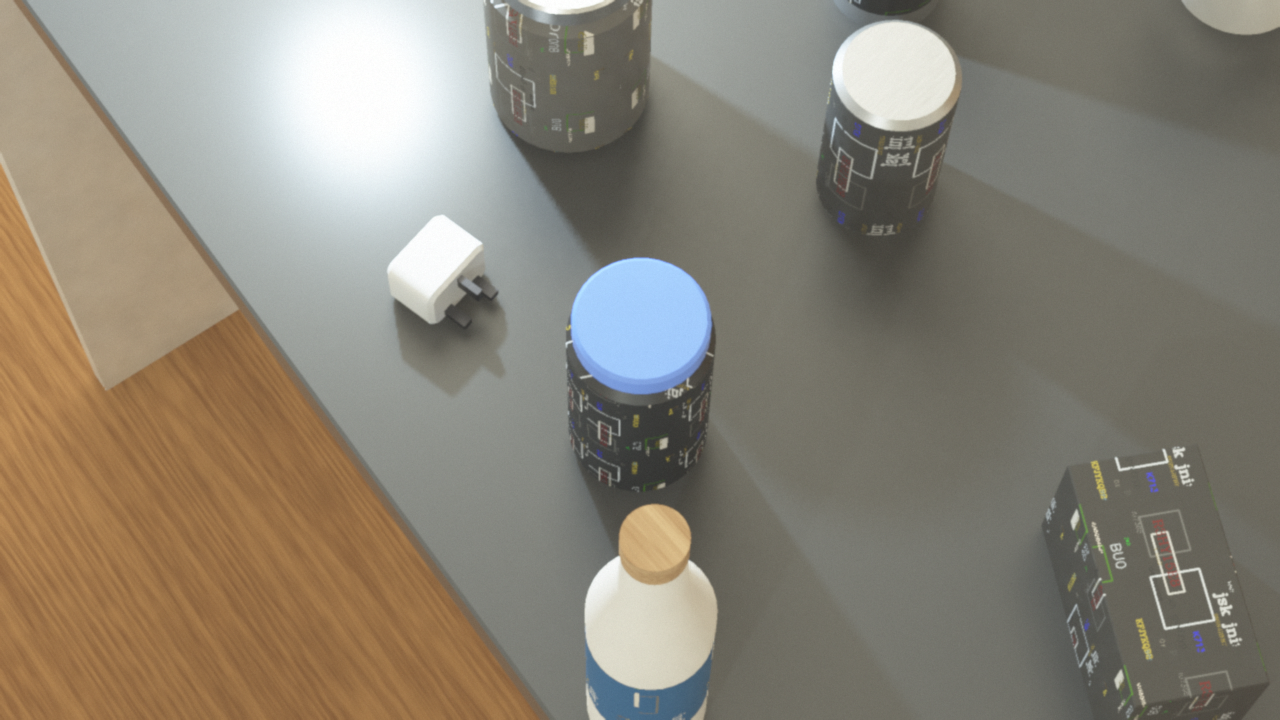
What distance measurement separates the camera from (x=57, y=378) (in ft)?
7.623

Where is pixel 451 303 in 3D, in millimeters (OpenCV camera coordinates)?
(-101, -30, 1339)

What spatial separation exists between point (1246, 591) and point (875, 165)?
29.1 centimetres

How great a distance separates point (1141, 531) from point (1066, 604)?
0.079 m

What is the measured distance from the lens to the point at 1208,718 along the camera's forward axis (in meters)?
1.218

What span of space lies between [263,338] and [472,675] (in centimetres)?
89.8

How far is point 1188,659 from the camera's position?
118.3 centimetres

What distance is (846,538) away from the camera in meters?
1.294

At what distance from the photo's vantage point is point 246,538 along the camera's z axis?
88.95 inches

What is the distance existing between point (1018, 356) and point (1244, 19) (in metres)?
0.247

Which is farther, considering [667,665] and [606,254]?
[606,254]

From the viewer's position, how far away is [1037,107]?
1405 millimetres

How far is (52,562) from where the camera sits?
2247 millimetres

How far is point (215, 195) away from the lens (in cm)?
137.4

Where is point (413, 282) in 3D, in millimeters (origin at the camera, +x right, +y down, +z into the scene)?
(-119, -41, 1316)

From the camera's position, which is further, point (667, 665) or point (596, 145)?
point (596, 145)

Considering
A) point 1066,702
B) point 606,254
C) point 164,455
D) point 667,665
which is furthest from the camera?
point 164,455

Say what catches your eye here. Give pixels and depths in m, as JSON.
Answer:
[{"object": "plug", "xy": [440, 272], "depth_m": 1.318}, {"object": "bottle", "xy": [650, 625], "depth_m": 1.094}]
